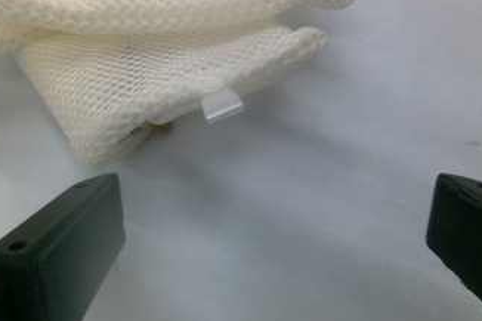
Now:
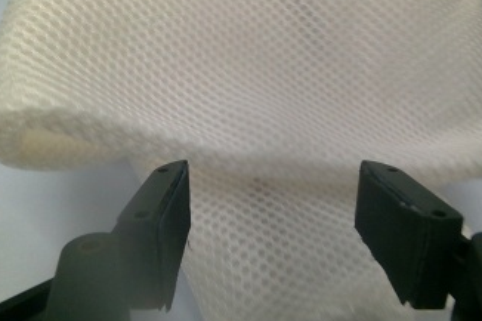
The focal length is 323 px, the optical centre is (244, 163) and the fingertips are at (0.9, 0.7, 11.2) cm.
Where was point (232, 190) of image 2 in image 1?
[105, 57]
